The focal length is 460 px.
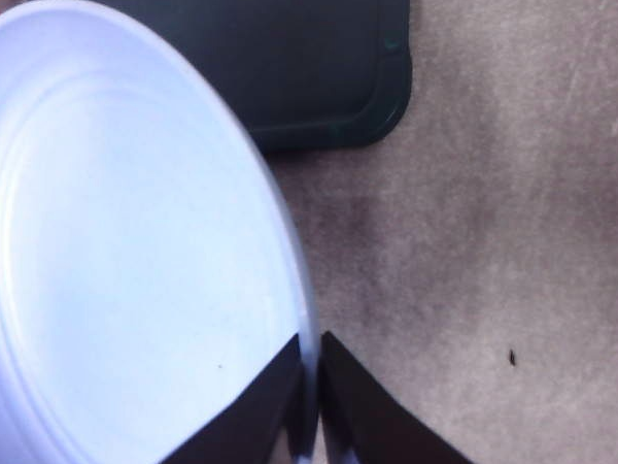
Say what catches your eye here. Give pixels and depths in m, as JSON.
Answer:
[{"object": "plate", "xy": [127, 246], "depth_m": 0.162}]

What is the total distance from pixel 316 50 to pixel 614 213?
136 mm

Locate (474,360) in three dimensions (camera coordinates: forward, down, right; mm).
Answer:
(177, 49, 63)

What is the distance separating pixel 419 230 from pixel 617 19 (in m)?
0.100

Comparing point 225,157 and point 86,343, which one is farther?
point 86,343

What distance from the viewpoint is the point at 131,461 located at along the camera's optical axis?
17.1cm

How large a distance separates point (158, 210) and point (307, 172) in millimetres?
84

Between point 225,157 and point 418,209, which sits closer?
point 225,157

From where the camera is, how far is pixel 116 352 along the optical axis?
0.173 meters

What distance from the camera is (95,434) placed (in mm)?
183

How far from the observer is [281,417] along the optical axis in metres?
0.079

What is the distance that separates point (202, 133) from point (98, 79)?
1.74 inches

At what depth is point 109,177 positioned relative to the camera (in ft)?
0.525

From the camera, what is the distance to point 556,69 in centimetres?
16.9

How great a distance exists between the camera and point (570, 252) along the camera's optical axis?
0.536 feet

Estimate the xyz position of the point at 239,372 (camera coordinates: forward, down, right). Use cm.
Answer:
(14.1, 4.3, -2.1)

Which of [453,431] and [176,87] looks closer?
[176,87]

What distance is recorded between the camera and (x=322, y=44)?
0.210 m
